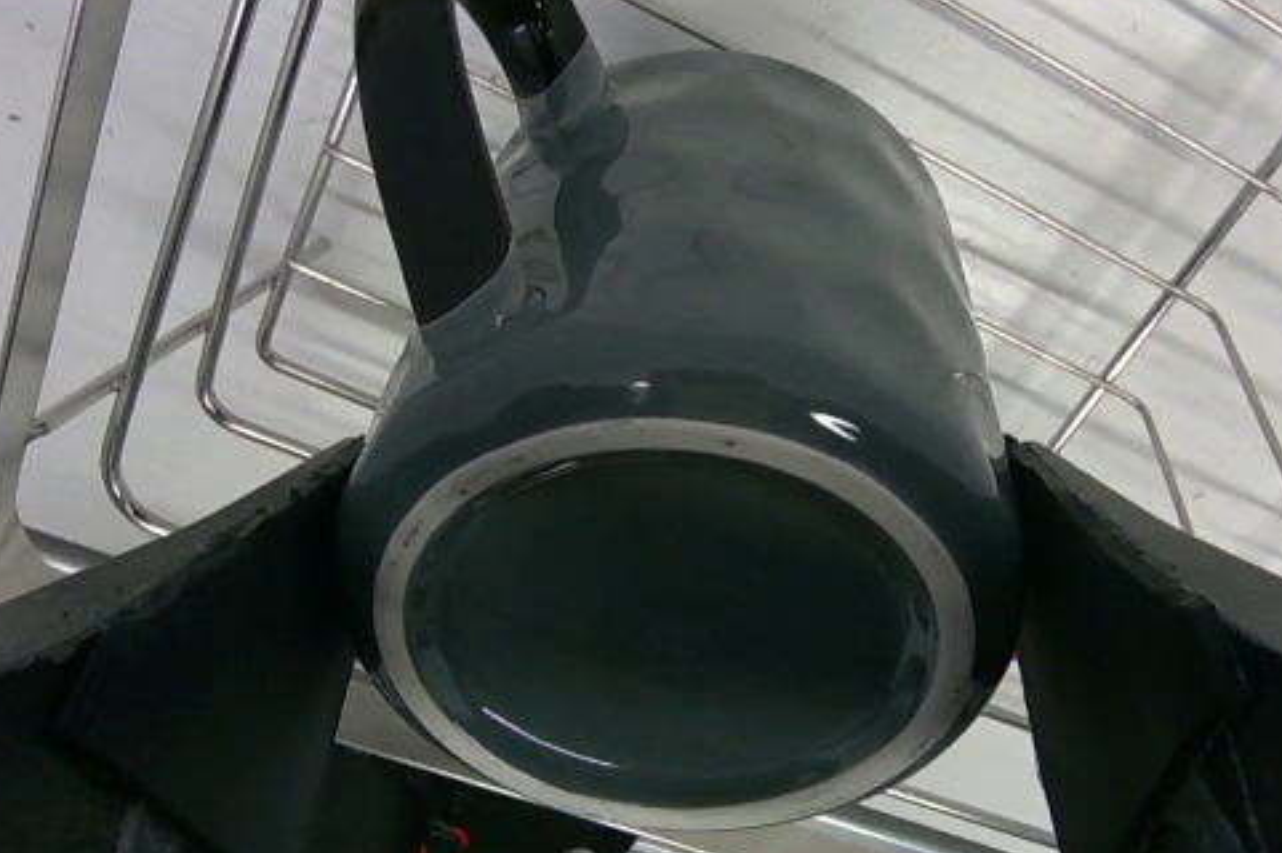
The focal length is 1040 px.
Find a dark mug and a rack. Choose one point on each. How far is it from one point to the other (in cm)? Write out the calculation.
Dark mug: at (680, 550), depth ≈ 11.5 cm
Rack: at (1126, 377), depth ≈ 29.4 cm
Difference across the image ≈ 11.6 cm
Depth difference = 29.4 − 11.5 = 17.9 cm
Total distance = √(difference across the image² + depth difference²) = √(11.6² + 17.9²) = 21.3 cm
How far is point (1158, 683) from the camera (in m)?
0.088
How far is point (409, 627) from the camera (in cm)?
12.0
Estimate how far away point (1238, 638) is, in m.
0.078
